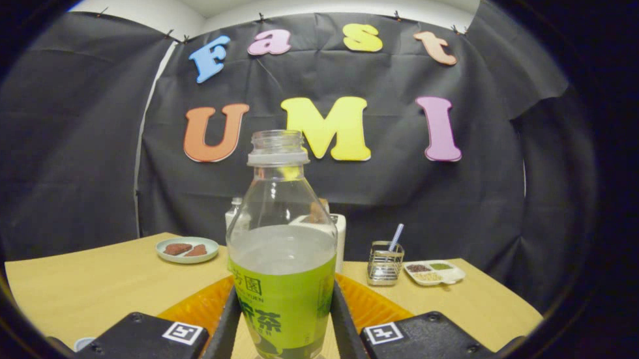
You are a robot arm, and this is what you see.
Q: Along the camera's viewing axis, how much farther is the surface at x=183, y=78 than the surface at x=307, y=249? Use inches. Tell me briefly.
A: About 28.9 inches further away.
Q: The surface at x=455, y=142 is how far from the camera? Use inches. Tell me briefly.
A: 25.7 inches or so.
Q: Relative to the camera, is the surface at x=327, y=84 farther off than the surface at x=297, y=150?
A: Yes.
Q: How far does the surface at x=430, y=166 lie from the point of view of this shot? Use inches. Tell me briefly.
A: About 26.5 inches.
